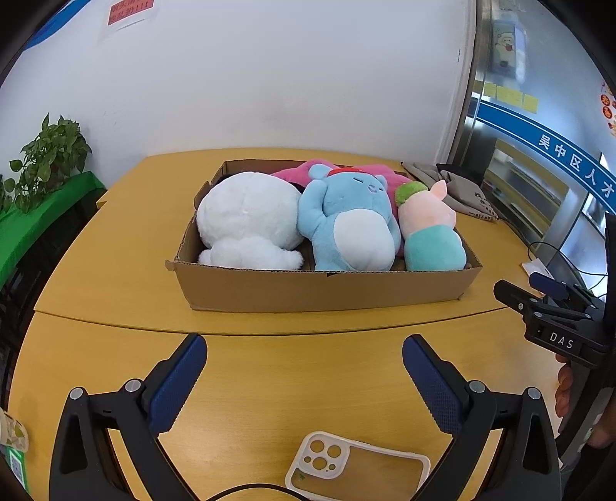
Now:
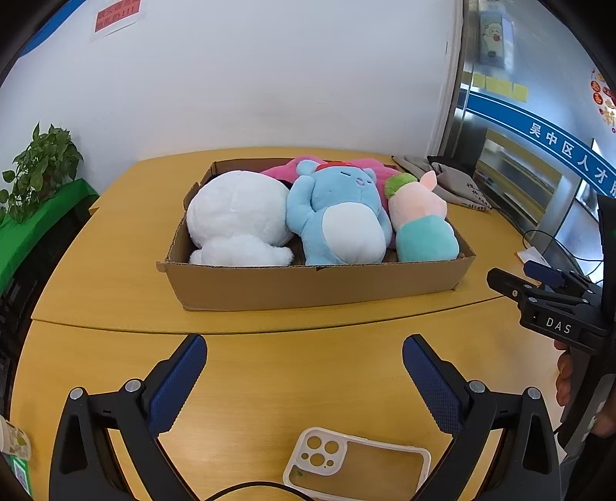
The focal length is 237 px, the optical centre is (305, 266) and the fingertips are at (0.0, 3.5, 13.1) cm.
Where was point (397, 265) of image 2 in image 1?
[406, 274]
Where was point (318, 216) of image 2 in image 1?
[329, 221]
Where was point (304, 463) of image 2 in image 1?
[307, 467]
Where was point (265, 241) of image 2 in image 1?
[276, 243]
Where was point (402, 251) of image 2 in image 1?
[410, 259]
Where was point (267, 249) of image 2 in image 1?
[277, 252]
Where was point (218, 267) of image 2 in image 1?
[228, 268]
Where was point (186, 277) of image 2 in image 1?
[195, 277]
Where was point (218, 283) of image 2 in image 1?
[226, 285]
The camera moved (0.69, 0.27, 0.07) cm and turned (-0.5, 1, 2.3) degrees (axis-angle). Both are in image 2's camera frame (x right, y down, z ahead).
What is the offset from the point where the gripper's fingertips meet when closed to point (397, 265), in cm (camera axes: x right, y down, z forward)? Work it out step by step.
In image 1: (406, 274)
Lens distortion: small
Without the rotation = (406, 274) rotated by (0.5, -1, -2.3) degrees = (401, 268)
Parallax in x = 401 - 397 = 4 px, too small to triangulate
Estimated depth: about 27.8 cm
Right of the camera: about 11.5 cm
Down from the camera: about -0.1 cm
From the fingertips = (right, down, depth) - fingertips = (11.5, -0.1, 27.8) - (0.0, 3.5, 13.1) = (11.5, -3.6, 14.7) cm
Between the fingers? no
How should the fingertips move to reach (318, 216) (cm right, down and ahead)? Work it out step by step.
In image 1: (329, 221)
Lens distortion: small
Without the rotation = (329, 221) rotated by (0.5, -1, -2.3) degrees = (323, 218)
Parallax in x = 323 - 318 = 5 px, too small to triangulate
Estimated depth: about 30.2 cm
Right of the camera = (x - centre x) * depth / focal length = (318 - 305) * 30.2 / 237 = 1.7 cm
Down from the camera = (y - centre y) * depth / focal length = (216 - 266) * 30.2 / 237 = -6.4 cm
From the fingertips = (right, down, depth) - fingertips = (1.7, -6.4, 30.2) - (0.0, 3.5, 13.1) = (1.7, -9.9, 17.1) cm
Between the fingers? no
